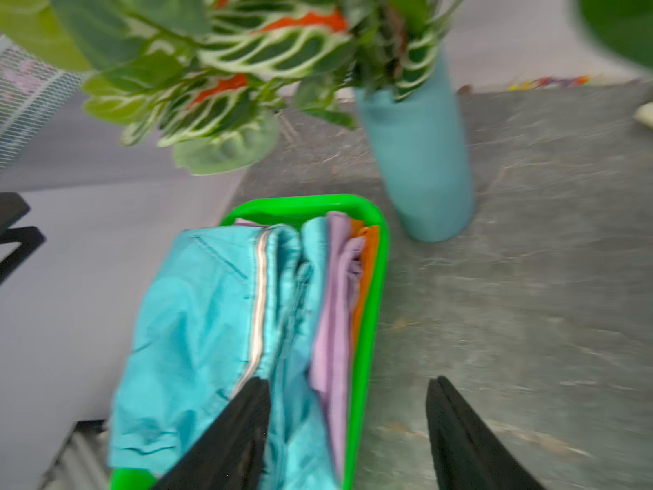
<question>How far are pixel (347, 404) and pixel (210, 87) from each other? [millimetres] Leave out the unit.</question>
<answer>226</answer>
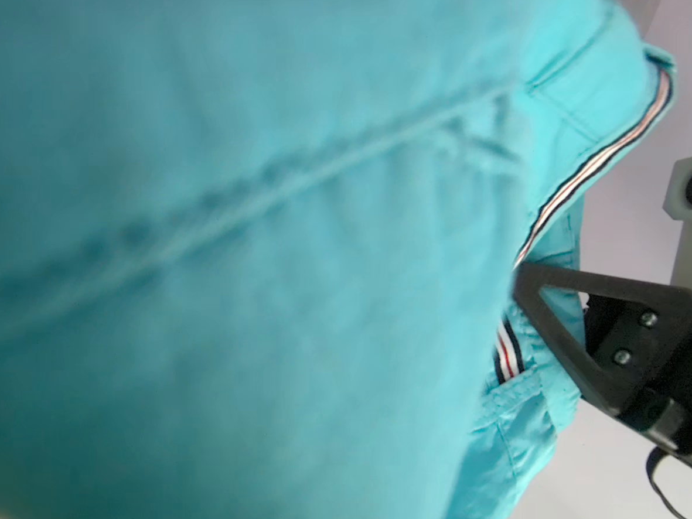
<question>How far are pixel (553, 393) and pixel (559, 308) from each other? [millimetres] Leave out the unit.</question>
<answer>43</answer>
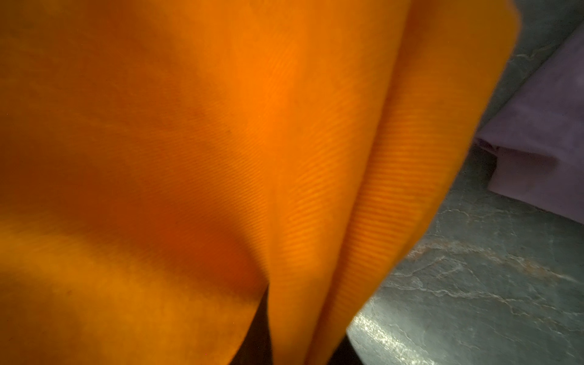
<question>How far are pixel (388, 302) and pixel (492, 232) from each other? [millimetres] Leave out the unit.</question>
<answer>106</answer>
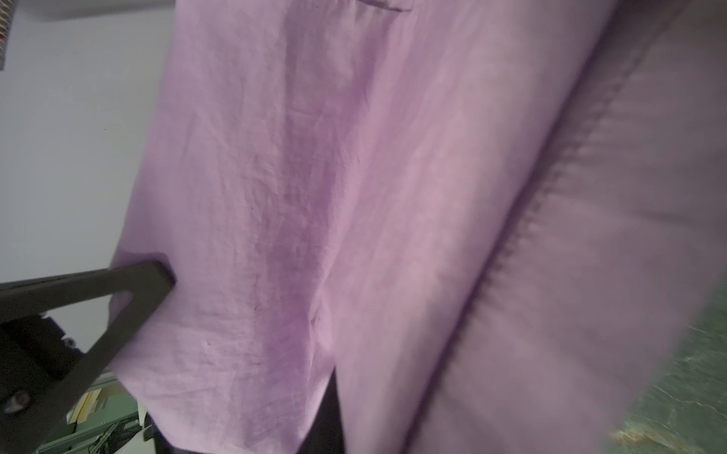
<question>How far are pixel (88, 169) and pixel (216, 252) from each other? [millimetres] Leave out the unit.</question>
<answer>445</answer>
